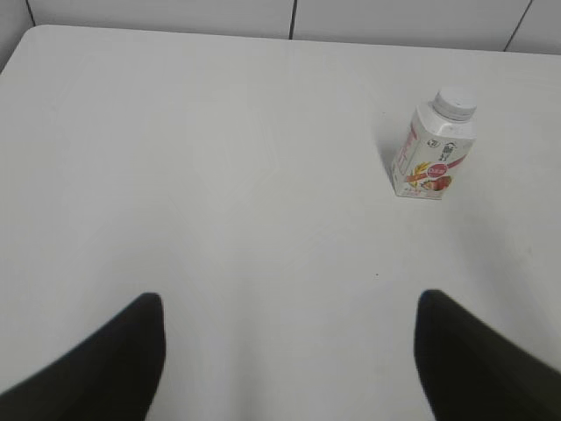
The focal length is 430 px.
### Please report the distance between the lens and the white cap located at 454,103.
0.420 metres.

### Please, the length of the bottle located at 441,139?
close to 0.125 metres

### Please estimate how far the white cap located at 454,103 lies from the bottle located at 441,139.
Roughly 0.037 metres.

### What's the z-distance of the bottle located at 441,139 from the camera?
It's roughly 0.432 metres from the lens.

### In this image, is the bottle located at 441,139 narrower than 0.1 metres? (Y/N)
Y

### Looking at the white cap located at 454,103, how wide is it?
About 0.038 metres.

